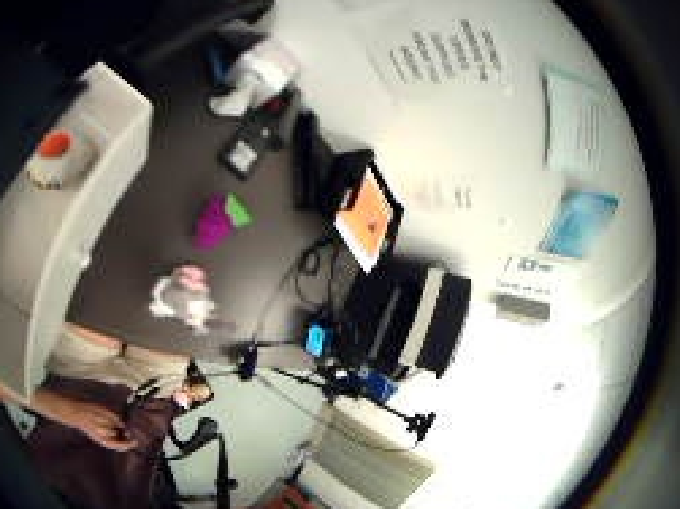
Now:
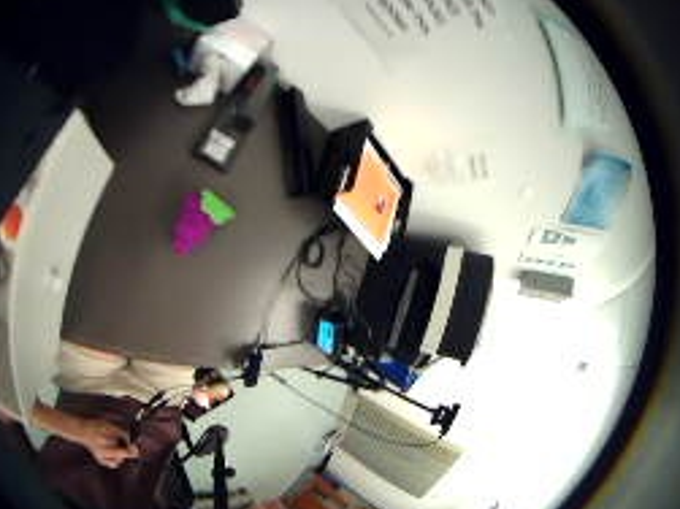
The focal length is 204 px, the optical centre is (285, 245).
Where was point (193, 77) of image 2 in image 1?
[227, 89]
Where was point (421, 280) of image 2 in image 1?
[403, 296]
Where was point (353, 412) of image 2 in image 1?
[328, 423]
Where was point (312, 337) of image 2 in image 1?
[303, 340]
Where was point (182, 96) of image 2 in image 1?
[216, 105]
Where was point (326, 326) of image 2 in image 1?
[316, 330]
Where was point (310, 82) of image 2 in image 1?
[326, 110]
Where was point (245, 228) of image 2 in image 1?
[253, 233]
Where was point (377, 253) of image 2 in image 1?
[367, 267]
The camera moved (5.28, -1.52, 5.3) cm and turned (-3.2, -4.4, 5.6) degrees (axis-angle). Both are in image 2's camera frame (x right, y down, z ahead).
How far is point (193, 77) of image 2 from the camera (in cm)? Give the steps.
In image 1: (227, 89)
Lens distortion: too large to triangulate
Depth by eye ≈ 33.7 cm
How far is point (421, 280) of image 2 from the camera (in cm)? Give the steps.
In image 1: (403, 296)
Lens distortion: too large to triangulate
Depth by eye ≈ 97.4 cm
